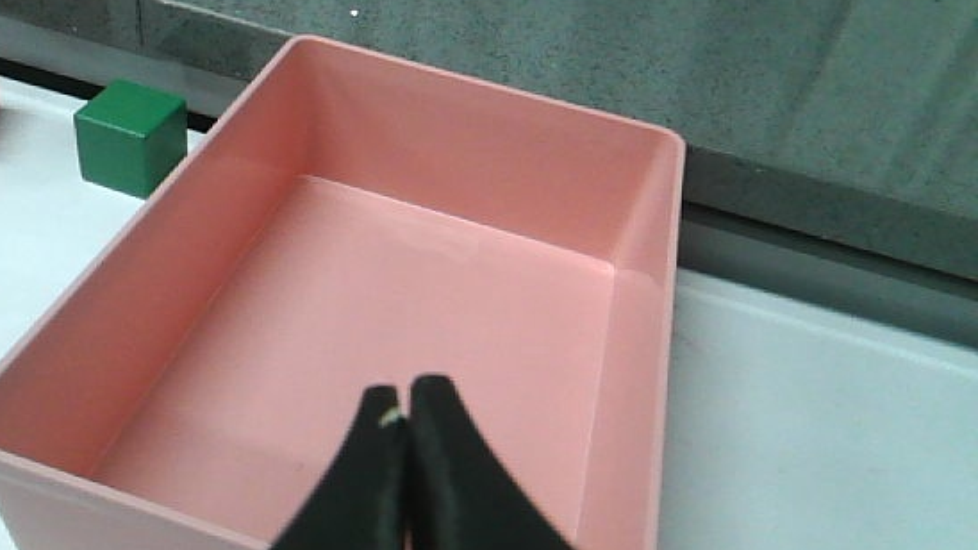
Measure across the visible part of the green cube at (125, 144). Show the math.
Physical span ≈ 6.7 cm
Edges: (112, 188), (144, 86)
Span in the image = √((144 - 112)² + (188 - 86)²) = 107 px
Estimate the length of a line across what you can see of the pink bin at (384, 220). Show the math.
Physical span ≈ 25.1 cm
Edges: (44, 319), (667, 363)
Span in the image = √((667 - 44)² + (363 - 319)²) = 625 px
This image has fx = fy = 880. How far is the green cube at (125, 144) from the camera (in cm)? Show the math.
Distance = focal length × physical span / span in the image = 880 × 6.7 / 107 = 55.1 cm
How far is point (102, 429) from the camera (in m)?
0.395
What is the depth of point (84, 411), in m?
0.376
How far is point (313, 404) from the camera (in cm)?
43.9
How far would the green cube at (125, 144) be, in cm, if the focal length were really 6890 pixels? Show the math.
Distance = focal length × physical span / span in the image = 6890 × 6.7 / 107 = 431.4 cm
